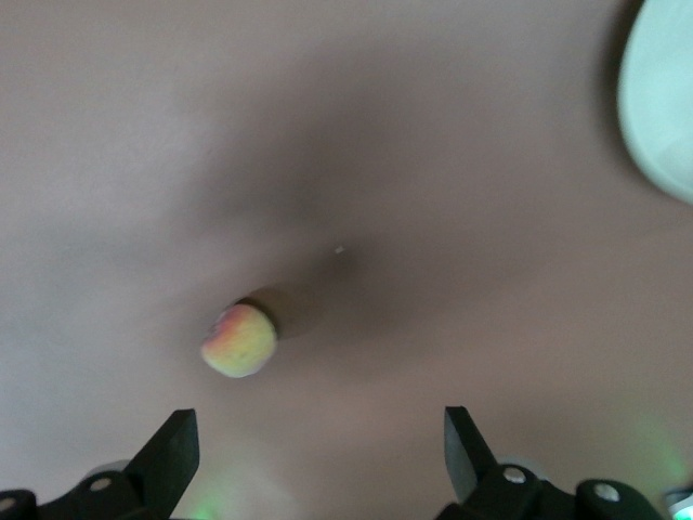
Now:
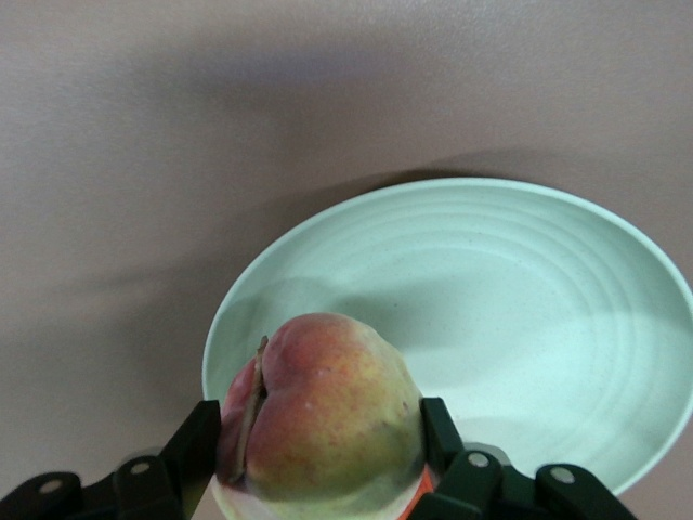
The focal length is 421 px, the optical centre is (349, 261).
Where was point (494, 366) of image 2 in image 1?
out of view
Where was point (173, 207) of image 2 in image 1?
out of view
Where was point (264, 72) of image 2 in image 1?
out of view
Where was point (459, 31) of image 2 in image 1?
out of view
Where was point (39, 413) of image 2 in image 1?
[457, 176]
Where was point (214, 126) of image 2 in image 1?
out of view
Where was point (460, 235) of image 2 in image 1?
out of view
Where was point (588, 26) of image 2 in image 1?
out of view
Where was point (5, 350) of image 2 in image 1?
[444, 121]
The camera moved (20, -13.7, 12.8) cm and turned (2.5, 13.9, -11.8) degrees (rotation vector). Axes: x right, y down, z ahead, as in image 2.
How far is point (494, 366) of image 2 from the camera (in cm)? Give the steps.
Same point in image 1: out of view, so can't triangulate
Depth by eye ≈ 20.7 cm
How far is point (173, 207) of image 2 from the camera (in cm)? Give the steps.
Same point in image 1: out of view, so can't triangulate
Depth by eye ≈ 18.2 cm
